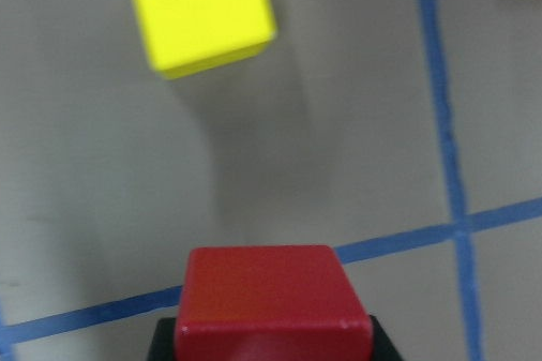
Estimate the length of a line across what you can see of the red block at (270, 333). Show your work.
Real size ≈ 5.0 cm
Opposite edges: (177, 333), (371, 333)
Apparent size = 371 − 177 = 194 px
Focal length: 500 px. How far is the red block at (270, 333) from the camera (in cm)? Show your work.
Distance from the camera = focal length × real size / apparent size = 500 × 5.0 / 194 = 12.9 cm
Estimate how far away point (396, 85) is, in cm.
24.7
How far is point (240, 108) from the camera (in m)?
0.24
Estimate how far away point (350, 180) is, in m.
0.25
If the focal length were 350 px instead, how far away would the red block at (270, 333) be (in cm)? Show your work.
Distance from the camera = focal length × real size / apparent size = 350 × 5.0 / 194 = 9.0 cm
